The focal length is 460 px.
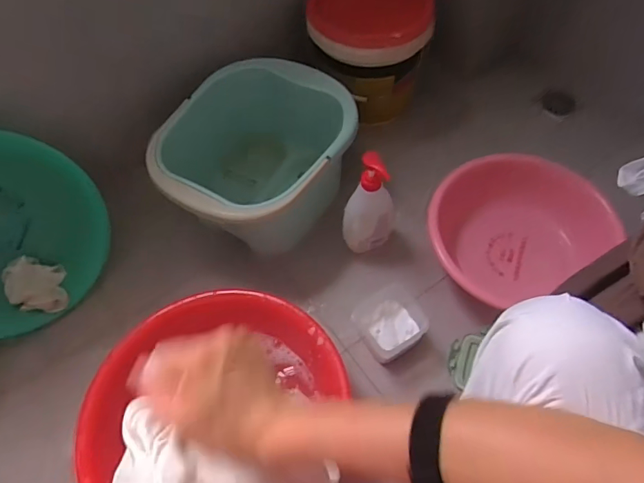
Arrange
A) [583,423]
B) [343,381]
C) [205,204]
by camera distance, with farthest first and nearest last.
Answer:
[205,204], [343,381], [583,423]

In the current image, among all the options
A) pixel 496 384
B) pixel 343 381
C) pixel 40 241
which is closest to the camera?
pixel 496 384

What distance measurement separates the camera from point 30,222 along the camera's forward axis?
0.890 metres

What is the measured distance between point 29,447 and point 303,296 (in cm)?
53.5

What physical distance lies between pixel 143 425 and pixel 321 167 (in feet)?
1.730

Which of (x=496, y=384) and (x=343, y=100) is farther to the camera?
(x=343, y=100)

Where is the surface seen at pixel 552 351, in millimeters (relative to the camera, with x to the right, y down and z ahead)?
(161, 77, 318)

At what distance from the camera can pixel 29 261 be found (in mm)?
885

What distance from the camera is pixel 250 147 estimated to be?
98.1 centimetres

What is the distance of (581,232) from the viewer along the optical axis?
2.866 feet

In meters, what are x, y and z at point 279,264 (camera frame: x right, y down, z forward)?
(-0.079, 0.044, 0.881)

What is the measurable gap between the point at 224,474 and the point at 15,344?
2.332ft

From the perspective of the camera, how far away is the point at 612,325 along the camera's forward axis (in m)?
0.335

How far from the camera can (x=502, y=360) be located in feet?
1.138

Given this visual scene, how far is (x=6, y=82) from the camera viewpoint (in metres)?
0.926

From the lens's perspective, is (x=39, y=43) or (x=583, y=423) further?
(x=39, y=43)

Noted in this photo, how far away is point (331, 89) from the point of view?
2.767 feet

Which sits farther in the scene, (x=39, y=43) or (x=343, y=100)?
(x=39, y=43)

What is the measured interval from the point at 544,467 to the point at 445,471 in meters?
0.059

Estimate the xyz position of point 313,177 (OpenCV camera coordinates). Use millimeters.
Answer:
(-13, -109, 788)

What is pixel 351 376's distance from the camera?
0.819 metres

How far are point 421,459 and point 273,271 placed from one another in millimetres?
596

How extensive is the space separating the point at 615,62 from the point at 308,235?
77.9cm
